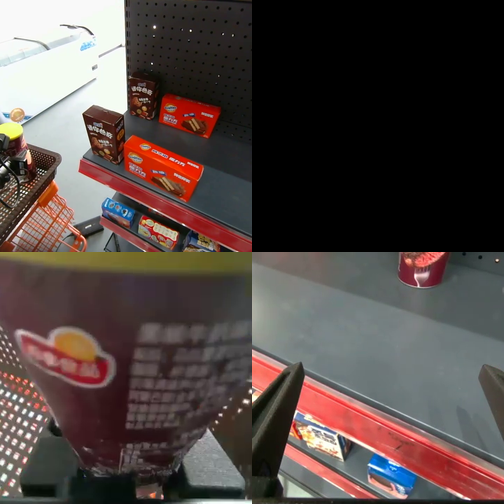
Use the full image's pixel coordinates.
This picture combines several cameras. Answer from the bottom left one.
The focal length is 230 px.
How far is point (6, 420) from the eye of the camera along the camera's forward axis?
0.249m

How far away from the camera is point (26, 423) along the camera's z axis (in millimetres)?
244

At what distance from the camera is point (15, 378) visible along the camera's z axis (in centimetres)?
27.8

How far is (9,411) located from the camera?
9.97 inches

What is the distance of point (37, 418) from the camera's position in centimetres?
24.7

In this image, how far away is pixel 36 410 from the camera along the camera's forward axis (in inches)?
9.91

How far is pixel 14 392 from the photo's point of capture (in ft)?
0.873

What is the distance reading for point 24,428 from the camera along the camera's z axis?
242 mm

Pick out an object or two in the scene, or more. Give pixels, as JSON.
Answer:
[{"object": "can", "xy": [120, 372]}]
